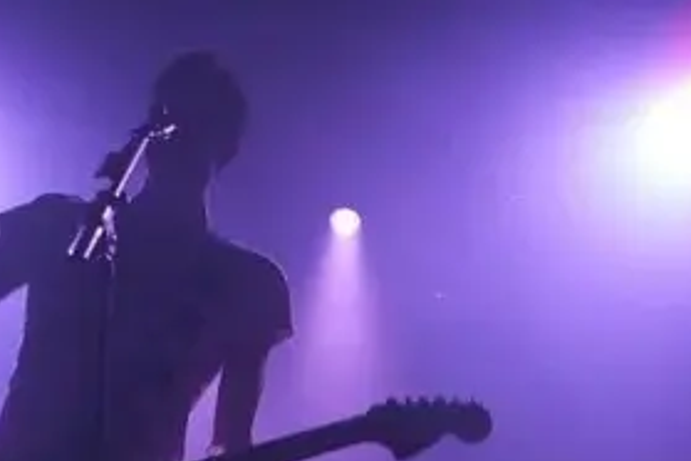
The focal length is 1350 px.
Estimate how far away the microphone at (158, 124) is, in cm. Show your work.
Opposite edges: (134, 129), (176, 129)
Physical span across the view ≈ 7.0 cm
Apparent span = 176 − 134 = 42 px
Depth = focal length × physical span ÷ apparent span = 1350 × 7.0 ÷ 42 = 225.0 cm
